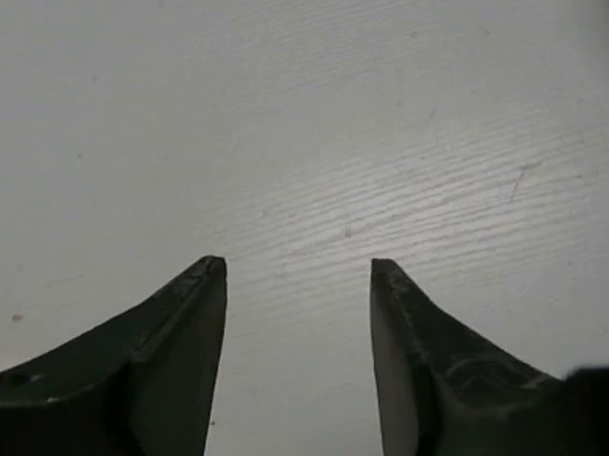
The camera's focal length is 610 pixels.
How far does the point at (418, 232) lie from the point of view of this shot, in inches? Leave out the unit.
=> 12.8
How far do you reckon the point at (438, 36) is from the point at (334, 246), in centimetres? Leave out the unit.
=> 13.7
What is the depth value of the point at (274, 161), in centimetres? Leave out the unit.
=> 35.0
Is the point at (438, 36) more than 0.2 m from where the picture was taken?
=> yes
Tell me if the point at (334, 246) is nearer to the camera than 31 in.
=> yes
